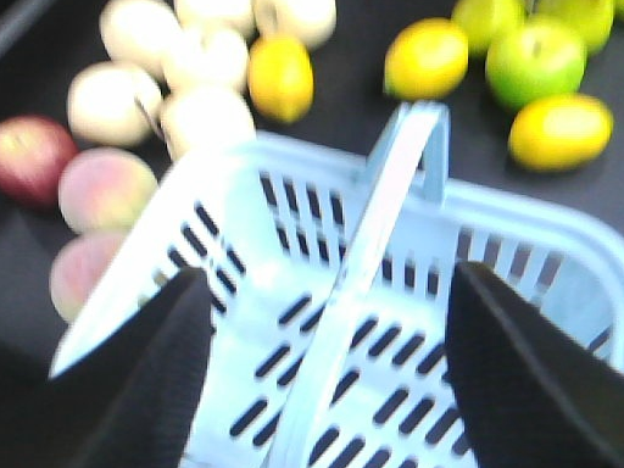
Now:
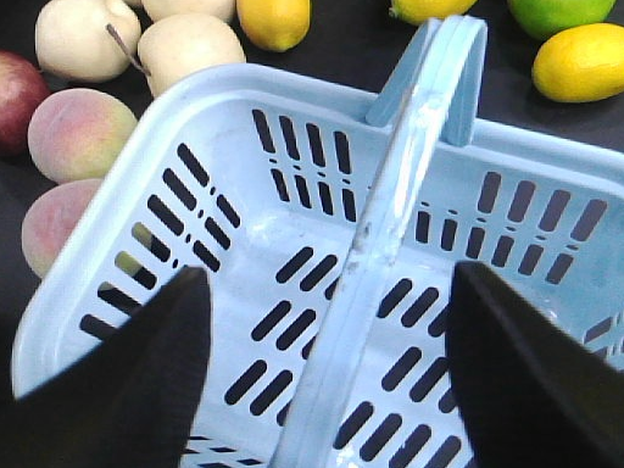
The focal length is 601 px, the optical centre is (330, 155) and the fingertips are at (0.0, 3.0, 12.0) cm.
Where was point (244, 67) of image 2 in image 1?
[253, 139]
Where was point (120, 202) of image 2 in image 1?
[142, 252]
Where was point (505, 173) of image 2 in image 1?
[475, 228]
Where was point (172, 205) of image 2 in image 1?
[188, 255]
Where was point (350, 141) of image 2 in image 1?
[343, 202]
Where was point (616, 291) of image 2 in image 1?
[577, 332]
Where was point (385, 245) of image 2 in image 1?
[360, 283]
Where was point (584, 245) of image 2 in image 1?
[550, 289]
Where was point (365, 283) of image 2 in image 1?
[343, 314]
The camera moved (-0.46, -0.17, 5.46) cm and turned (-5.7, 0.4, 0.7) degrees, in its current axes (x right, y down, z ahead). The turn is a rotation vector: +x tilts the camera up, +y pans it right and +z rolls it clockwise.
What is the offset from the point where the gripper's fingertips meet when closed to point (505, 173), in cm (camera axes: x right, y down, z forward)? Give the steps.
Match in image 1: (475, 228)
Lens distortion: small
With the camera's turn undone = (475, 228) rotated by (5.7, -0.4, -0.7) degrees = (470, 166)
Shift in x = 470 − 505 = -35 px
Pixels from centre = 470 − 330 = 140 px
Depth = (focal length × move right − pixels from centre × move ahead) ÷ shift = (601 × (-0.46) − 140 × 5.46) ÷ (-35) = (-276.46 − 764.4) ÷ (-35) = -1040.86 ÷ (-35) = 29.7 cm
Right of the camera = (x − centre x) × depth ÷ focal length = (505 − 330) × 29.7 ÷ 601 = 8.6 cm
Down from the camera = (y − centre y) × depth ÷ focal length = (173 − 155) × 29.7 ÷ 601 = 0.9 cm
From the fingertips = (right, down, depth) − fingertips = (8.6, 0.9, 29.7) − (0.0, 3.0, 12.0) = (8.6, -2.1, 17.7) cm
If I closed now, would that point be between the fingertips? no
